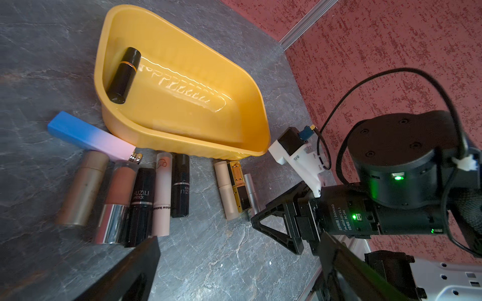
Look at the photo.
The storage box at (x=182, y=142): lateral and vertical shift needed to align the TCP? A rough figure will do. Spell it out.
left: six centimetres and up: one centimetre
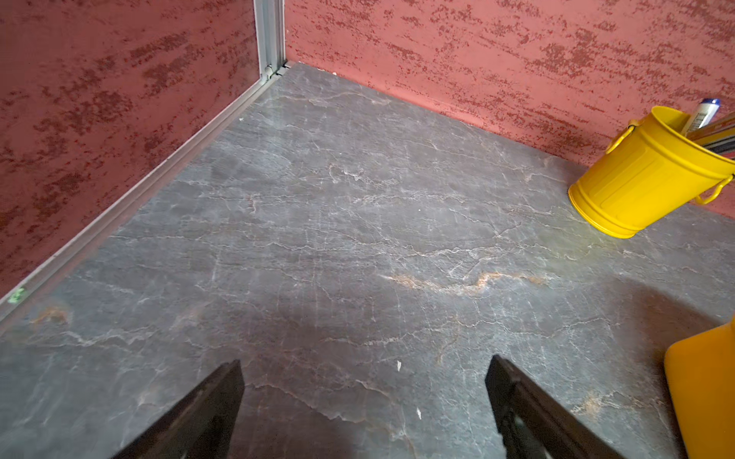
The yellow metal bucket at (x=643, y=179): lateral and vertical shift needed to align the TCP? A rough figure will do. Spell it out.
right: thirty-one centimetres and up: one centimetre
